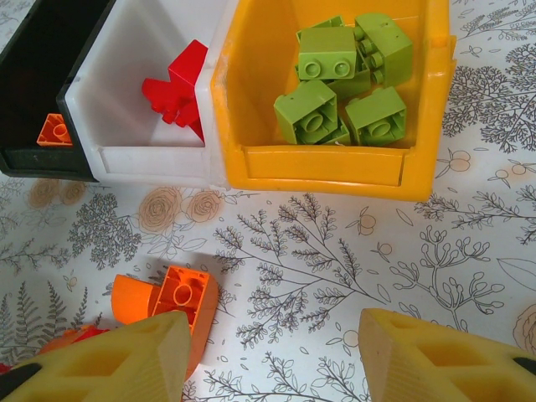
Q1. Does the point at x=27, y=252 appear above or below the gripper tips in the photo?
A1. In the photo, the point at x=27, y=252 is above the gripper tips.

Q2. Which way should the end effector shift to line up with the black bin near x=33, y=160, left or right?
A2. Should be left.

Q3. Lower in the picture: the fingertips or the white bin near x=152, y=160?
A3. The fingertips are lower in the picture.

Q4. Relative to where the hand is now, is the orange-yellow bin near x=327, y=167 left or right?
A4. Going by the photo, right.

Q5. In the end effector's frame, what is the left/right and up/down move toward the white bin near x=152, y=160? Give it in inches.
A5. Needs 3.3 in to the left and 0.0 in up to point at the white bin near x=152, y=160.

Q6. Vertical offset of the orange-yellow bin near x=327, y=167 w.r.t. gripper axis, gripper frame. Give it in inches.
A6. Offset is 0.4 in up.

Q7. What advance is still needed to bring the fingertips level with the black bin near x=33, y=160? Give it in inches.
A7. The black bin near x=33, y=160 is 8.0 in ahead.

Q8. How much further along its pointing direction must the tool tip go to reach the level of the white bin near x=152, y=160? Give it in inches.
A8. Estimated 6.0 in.

